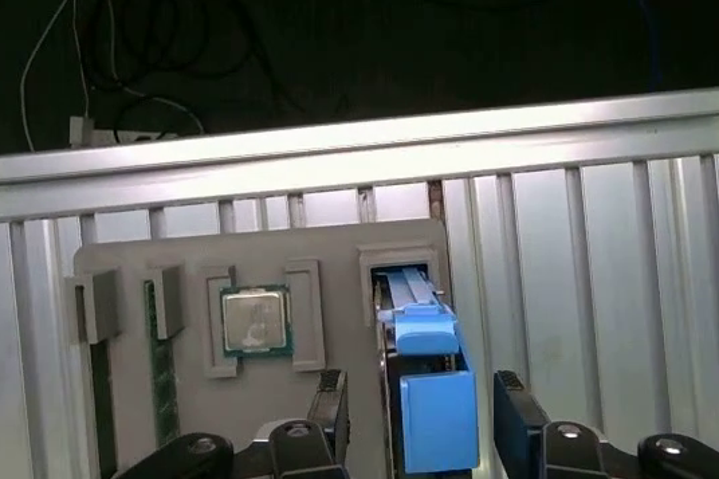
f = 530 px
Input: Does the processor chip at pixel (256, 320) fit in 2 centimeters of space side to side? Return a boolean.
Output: false
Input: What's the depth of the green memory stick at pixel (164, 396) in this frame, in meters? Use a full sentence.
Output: The estimated depth of the green memory stick at pixel (164, 396) from the camera is 0.277 meters.
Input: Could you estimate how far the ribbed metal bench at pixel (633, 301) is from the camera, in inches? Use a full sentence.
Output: The range from the camera to the ribbed metal bench at pixel (633, 301) is 12.0 inches.
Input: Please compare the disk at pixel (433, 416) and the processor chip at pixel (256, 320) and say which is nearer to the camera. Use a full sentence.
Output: Comparing the disk at pixel (433, 416) and the processor chip at pixel (256, 320), the smaller distance from the camera belongs to the disk.
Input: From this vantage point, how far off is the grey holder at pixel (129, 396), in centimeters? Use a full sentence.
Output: The grey holder at pixel (129, 396) is at a depth of 29.1 centimeters.
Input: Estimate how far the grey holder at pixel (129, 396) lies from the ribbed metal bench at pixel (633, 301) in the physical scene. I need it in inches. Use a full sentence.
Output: The distance of the ribbed metal bench at pixel (633, 301) from the grey holder at pixel (129, 396) is about 11.4 inches.
